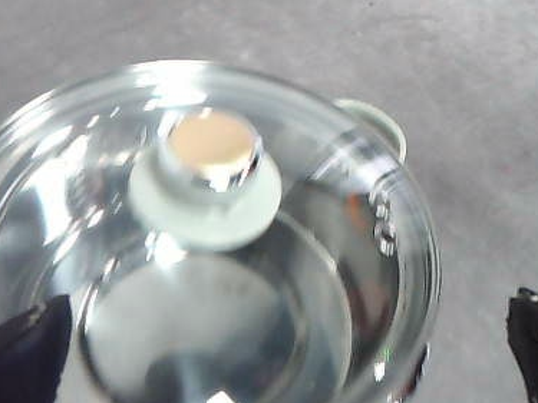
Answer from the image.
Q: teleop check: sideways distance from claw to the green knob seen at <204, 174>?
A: 3.8 cm left, roughly.
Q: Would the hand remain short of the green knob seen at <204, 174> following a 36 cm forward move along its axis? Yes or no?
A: no
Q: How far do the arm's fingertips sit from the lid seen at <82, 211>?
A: About 28.5 cm from the lid seen at <82, 211>.
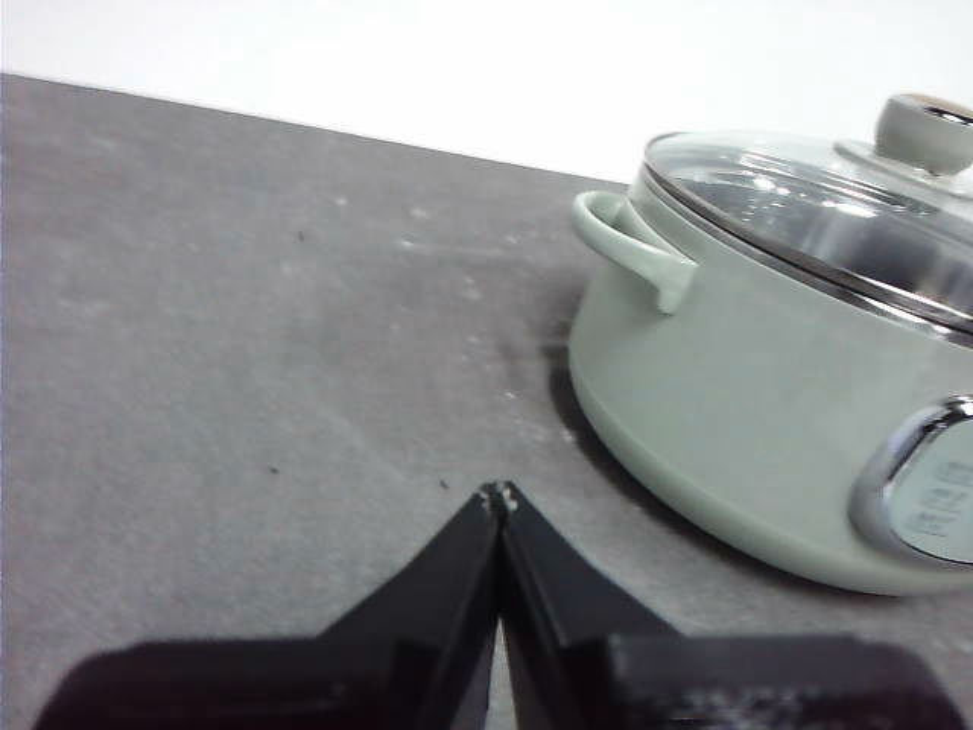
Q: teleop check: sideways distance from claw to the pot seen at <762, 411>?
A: 10.2 cm right, roughly.
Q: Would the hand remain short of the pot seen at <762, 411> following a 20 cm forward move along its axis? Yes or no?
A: no
